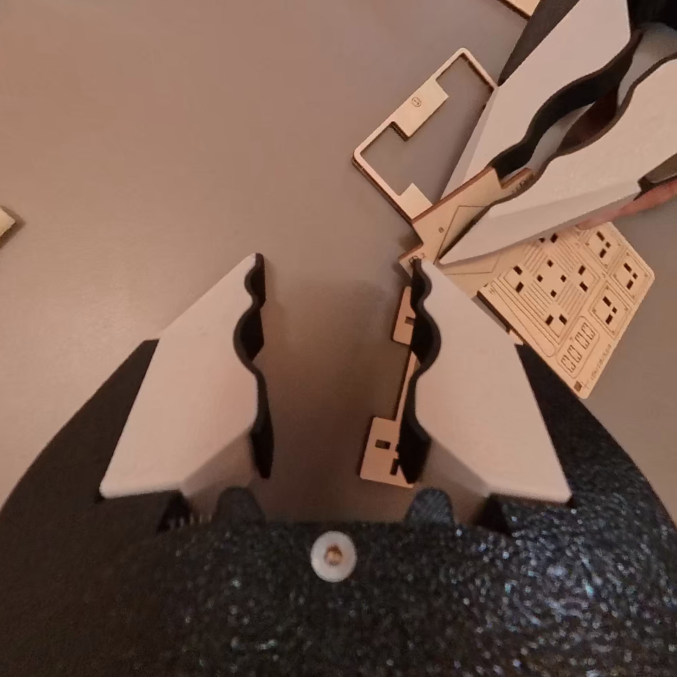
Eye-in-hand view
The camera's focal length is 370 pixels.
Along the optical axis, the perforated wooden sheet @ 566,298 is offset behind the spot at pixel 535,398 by 11cm.
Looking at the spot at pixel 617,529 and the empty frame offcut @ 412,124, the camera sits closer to the spot at pixel 617,529.
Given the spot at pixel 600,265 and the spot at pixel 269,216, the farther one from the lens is the spot at pixel 600,265.
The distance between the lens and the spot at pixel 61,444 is 7cm.
